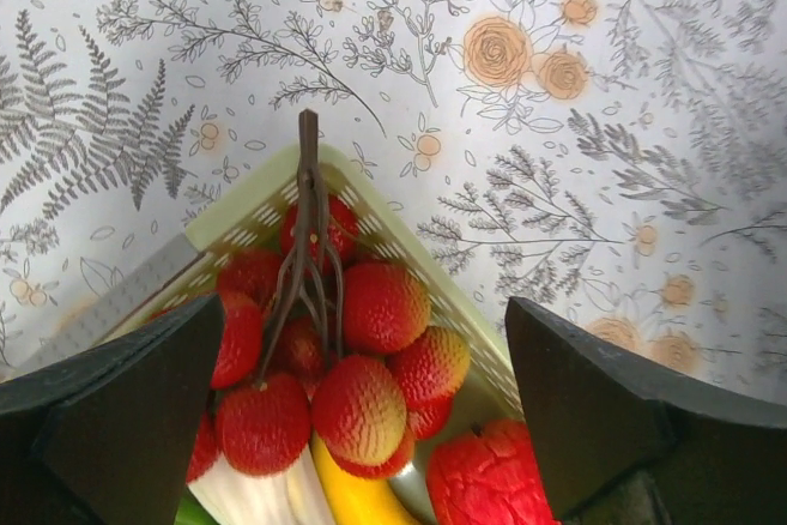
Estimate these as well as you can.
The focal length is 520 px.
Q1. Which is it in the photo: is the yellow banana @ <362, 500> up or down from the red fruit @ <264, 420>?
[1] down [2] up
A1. 1

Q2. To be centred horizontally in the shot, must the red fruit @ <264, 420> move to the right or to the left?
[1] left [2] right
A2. 2

